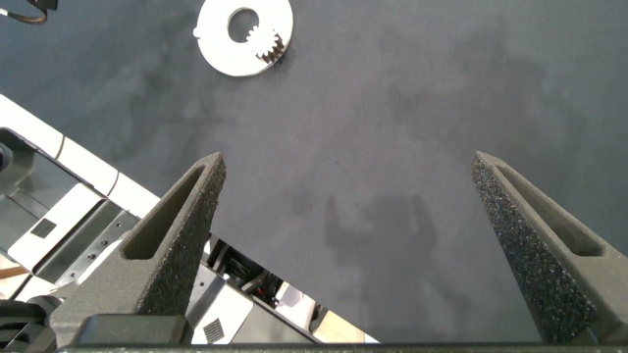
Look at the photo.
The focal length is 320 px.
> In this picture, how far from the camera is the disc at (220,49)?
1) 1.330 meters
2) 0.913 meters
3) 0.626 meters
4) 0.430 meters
4)
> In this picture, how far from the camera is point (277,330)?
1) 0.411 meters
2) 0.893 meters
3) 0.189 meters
1)
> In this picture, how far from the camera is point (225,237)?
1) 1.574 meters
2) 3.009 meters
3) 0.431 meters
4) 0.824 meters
3)
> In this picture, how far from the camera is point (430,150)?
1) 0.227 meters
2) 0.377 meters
2)
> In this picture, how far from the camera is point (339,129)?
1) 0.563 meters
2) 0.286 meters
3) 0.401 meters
3)
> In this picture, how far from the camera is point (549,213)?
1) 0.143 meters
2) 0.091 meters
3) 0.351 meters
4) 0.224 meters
2)
